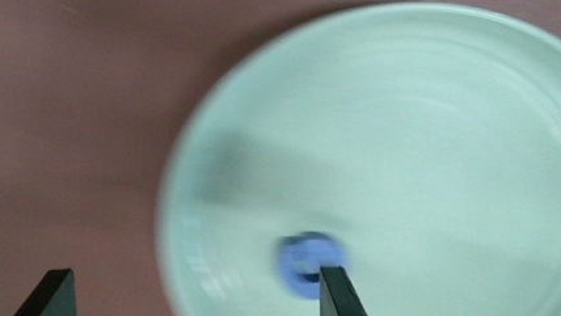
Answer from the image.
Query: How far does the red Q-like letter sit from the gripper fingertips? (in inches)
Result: red Q-like letter not visible
